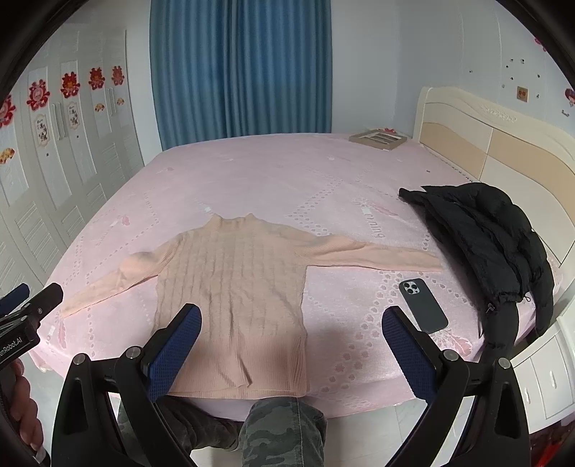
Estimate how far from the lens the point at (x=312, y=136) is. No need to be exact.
The camera is 147 centimetres from the point at (x=312, y=136).
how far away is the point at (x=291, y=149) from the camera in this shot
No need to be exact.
Depth: 120 centimetres.
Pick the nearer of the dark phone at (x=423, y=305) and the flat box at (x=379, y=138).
The dark phone is closer to the camera.
